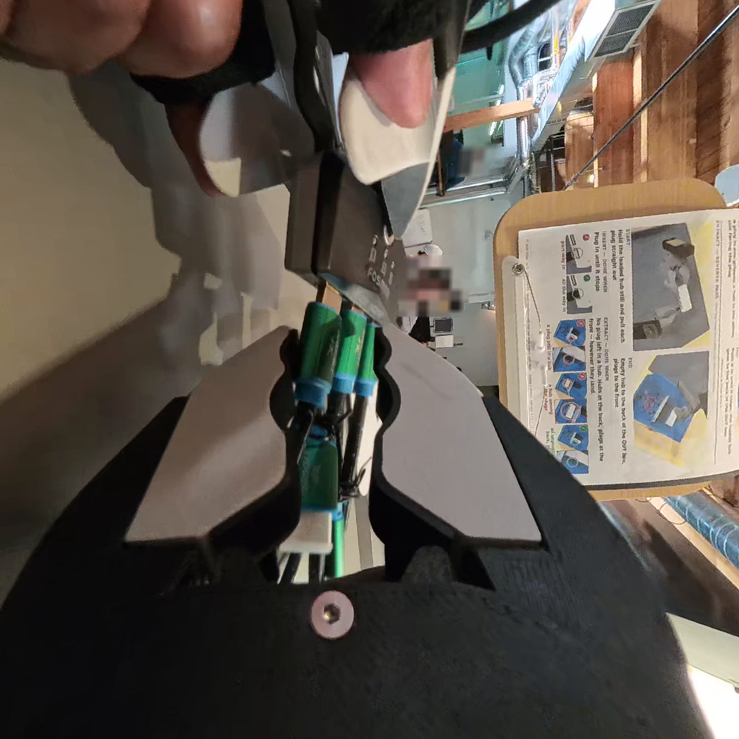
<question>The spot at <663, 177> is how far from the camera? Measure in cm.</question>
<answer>373.7 cm</answer>
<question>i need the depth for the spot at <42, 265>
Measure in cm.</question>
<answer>8.4 cm</answer>
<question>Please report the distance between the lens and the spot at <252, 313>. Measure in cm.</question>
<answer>18.0 cm</answer>
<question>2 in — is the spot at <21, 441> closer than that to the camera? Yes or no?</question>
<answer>No</answer>
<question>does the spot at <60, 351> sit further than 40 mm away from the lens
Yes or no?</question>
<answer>Yes</answer>
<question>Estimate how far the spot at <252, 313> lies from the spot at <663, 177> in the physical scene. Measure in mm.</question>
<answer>4885 mm</answer>
